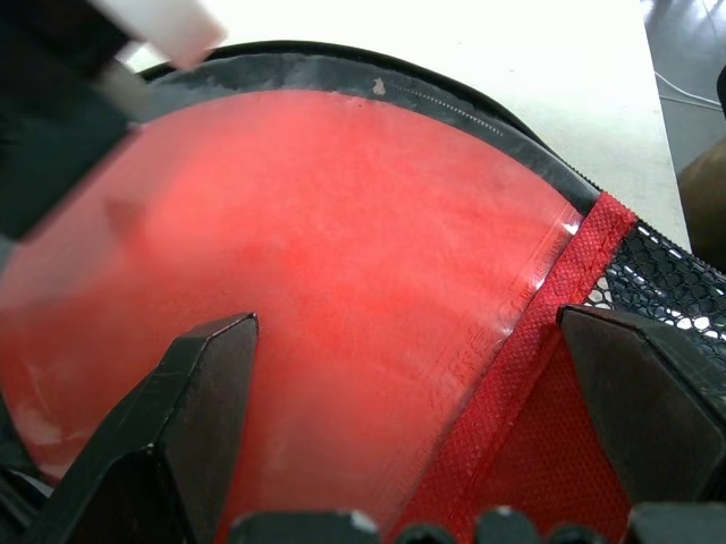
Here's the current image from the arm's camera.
Input: Estimate, in the real 3D scene, the distance from the surface at (41, 431) to the surface at (467, 448). A rough figure will do. Say it as you would aloud.
Output: Nine centimetres
Input: Distance to the surface at (547, 57) exceeds distance to the surface at (41, 431) by how much? A rough figure will do. Say it as you would aloud.
Output: Twelve centimetres
Input: How far into the scene is the surface at (467, 448), counting from the camera? A rough figure will do. Say it as you would aloud.
Output: Nine centimetres
Input: Which is further off, the surface at (210, 258) or the surface at (60, 425)?
Output: The surface at (210, 258)
Input: At what distance from the camera does the surface at (344, 390) appear? A rough figure will do. Say it as you would aloud.
Output: Ten centimetres
Input: How far back from the lens is the surface at (368, 377)? A rough figure will do. Say it as you would aloud.
Output: Ten centimetres
Input: Between the surface at (210, 258) and the surface at (344, 390), how far is it? A rough figure will do. Say it as you would aloud.
Output: Five centimetres
